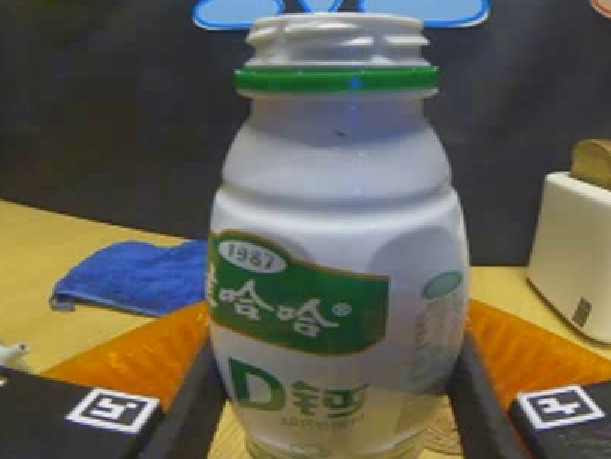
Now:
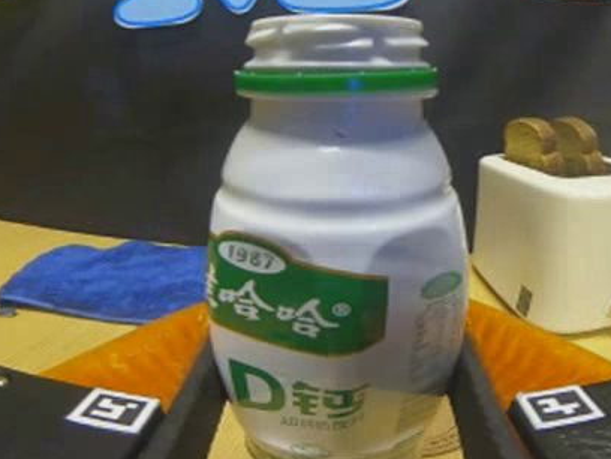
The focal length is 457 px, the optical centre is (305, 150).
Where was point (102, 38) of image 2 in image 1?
[178, 37]
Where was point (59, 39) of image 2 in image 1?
[132, 36]
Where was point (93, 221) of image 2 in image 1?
[154, 219]
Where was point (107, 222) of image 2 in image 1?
[169, 221]
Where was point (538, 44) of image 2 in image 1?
[606, 67]
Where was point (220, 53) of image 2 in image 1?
hidden
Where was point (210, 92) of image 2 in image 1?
hidden
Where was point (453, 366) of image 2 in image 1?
on the gripper
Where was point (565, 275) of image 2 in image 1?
out of view
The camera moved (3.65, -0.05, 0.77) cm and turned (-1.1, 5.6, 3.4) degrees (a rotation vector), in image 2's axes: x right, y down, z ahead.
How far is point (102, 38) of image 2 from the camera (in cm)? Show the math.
Match in image 1: (178, 37)
Lens distortion: too large to triangulate
Depth by eye ≈ 52.5 cm
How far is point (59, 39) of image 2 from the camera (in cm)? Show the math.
Match in image 1: (132, 36)
Lens distortion: too large to triangulate
Depth by eye ≈ 53.4 cm
